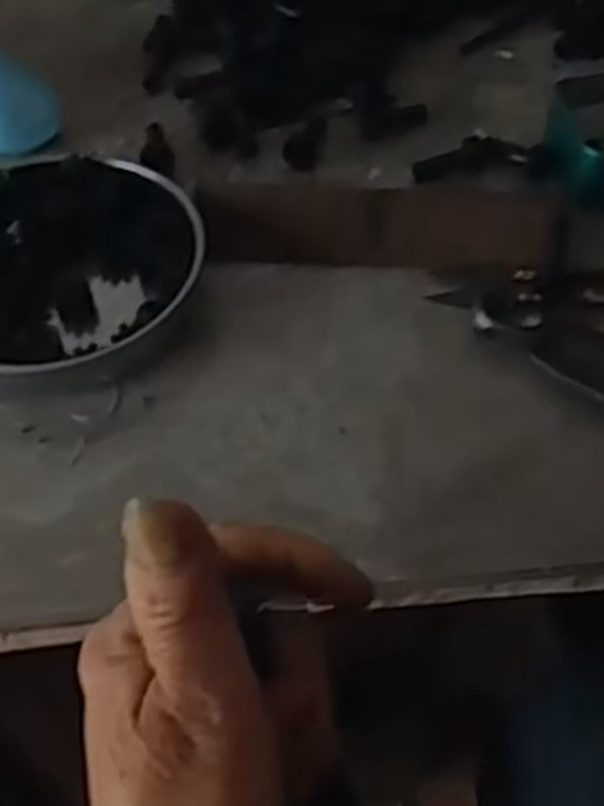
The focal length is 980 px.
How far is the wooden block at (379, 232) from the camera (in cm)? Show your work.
Endpoints: (205, 223), (564, 229)
Real span ≈ 17.4 cm
Span in the image = √((564 − 205)² + (229 − 223)²) = 359 px
Distance from the camera = focal length × real span ÷ span in the image = 980 × 17.4 ÷ 359 = 47.5 cm
